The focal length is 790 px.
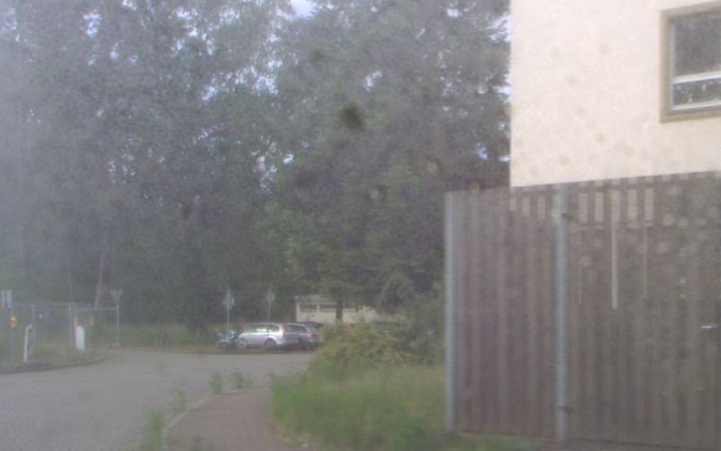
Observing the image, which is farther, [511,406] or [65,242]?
[65,242]

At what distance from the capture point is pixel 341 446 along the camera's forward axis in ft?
28.2

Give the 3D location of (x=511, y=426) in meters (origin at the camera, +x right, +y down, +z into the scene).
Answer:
(1.52, 1.94, 7.75)

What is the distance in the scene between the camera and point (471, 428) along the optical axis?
7985mm

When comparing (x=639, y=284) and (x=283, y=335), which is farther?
(x=283, y=335)

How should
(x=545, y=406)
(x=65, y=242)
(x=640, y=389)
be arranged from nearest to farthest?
(x=640, y=389), (x=545, y=406), (x=65, y=242)

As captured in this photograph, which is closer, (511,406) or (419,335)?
(511,406)

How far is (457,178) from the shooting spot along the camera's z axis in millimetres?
23865

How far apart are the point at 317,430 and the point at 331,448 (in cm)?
57

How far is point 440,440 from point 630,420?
1817mm

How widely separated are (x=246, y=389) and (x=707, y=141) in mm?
11149

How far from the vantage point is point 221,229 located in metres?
52.0

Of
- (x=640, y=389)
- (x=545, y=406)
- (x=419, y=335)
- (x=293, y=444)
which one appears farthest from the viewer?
(x=419, y=335)

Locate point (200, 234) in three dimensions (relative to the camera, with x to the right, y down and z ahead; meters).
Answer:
(-9.55, 0.62, 49.51)

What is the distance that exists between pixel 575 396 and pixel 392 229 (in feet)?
41.6

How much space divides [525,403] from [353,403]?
2.97 m

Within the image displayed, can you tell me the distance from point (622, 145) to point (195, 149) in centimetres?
3445

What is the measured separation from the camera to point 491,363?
7.92 m

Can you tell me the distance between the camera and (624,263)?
7267mm

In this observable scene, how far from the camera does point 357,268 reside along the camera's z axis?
1953 cm

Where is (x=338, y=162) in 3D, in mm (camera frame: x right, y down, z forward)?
(-530, -1556, 21428)

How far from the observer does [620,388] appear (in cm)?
718

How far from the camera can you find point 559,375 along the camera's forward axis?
24.6ft
